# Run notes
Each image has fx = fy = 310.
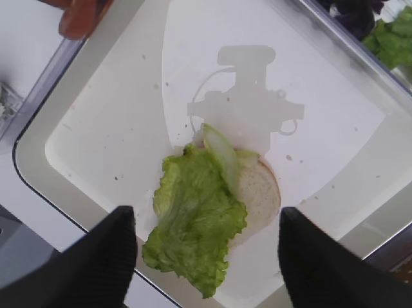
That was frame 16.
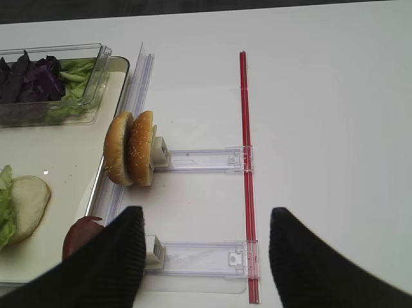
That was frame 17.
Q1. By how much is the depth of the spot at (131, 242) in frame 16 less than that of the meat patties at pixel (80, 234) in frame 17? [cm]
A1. 19.2 centimeters

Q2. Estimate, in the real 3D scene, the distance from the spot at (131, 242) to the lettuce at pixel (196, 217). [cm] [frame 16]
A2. 12.4 centimeters

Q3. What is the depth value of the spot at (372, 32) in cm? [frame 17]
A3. 55.1 centimeters

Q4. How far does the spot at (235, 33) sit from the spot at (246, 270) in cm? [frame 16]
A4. 19.7 centimeters

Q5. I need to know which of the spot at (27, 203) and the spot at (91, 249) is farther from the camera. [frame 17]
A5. The spot at (27, 203)

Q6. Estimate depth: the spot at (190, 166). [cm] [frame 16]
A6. 22.5 centimeters

